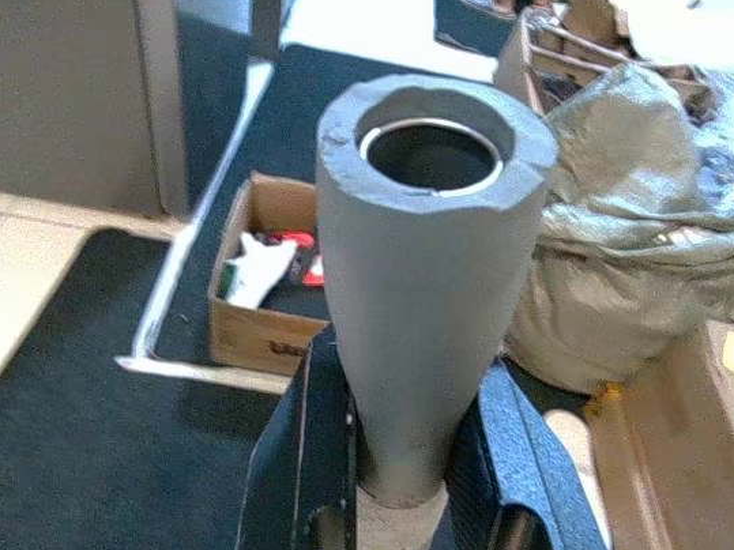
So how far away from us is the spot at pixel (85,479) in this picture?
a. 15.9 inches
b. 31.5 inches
b
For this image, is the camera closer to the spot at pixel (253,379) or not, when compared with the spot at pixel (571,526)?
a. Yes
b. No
b
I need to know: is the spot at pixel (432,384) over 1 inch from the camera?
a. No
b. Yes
b
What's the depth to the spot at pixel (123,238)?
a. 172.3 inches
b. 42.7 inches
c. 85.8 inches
b
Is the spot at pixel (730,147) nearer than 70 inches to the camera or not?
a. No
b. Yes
b
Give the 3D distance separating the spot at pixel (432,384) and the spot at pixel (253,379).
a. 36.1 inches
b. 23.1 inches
a
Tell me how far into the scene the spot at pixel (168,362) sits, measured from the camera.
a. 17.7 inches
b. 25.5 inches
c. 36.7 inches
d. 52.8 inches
c
